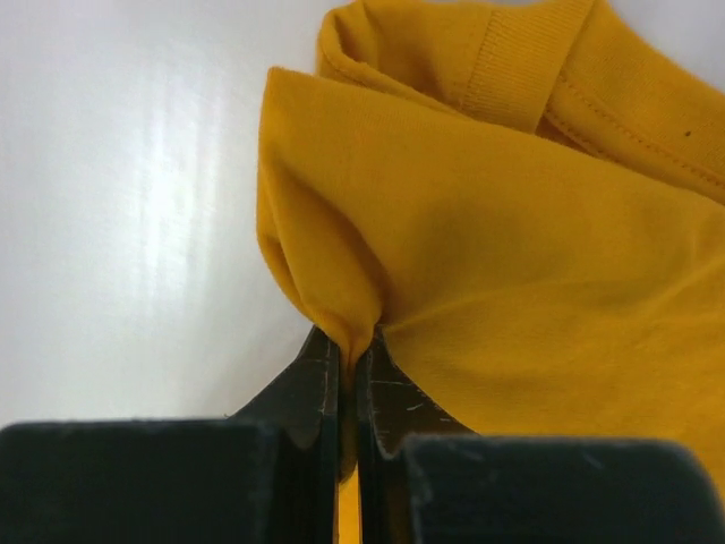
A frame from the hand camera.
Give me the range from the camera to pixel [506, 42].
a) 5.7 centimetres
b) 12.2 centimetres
b

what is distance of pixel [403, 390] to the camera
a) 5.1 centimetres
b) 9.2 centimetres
b

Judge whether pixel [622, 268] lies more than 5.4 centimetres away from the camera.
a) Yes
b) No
a

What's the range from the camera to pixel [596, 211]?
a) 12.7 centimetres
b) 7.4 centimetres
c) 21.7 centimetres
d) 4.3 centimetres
a

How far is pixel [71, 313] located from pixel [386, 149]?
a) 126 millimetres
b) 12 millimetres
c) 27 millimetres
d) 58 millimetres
a

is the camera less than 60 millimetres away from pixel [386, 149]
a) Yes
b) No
b

